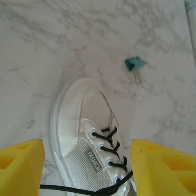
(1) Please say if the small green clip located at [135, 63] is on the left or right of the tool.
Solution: Right.
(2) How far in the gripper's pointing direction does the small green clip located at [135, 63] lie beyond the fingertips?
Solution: 10.0 in.
